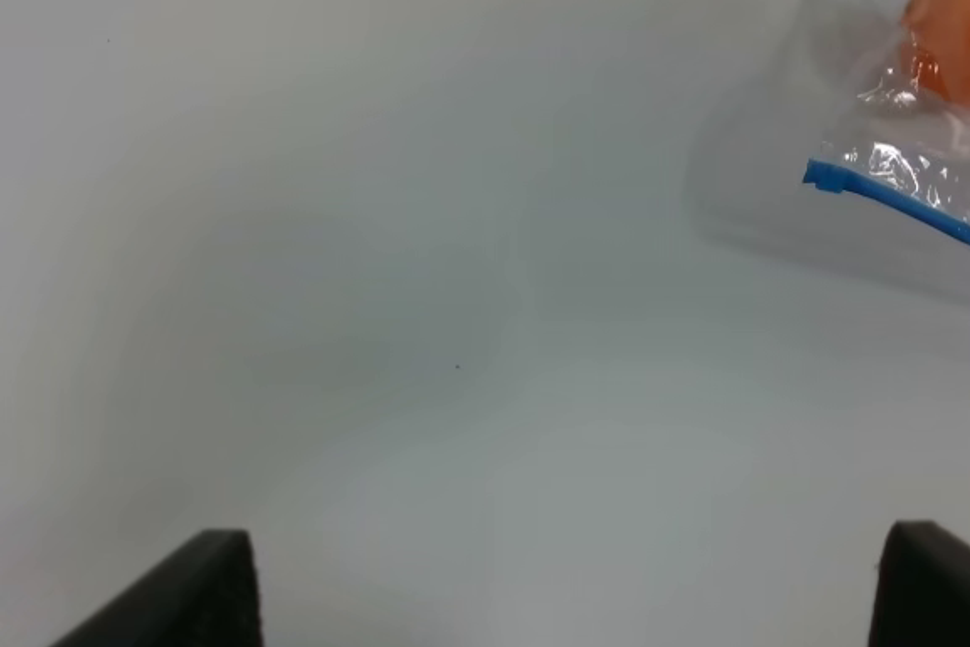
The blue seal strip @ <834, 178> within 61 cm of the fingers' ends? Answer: yes
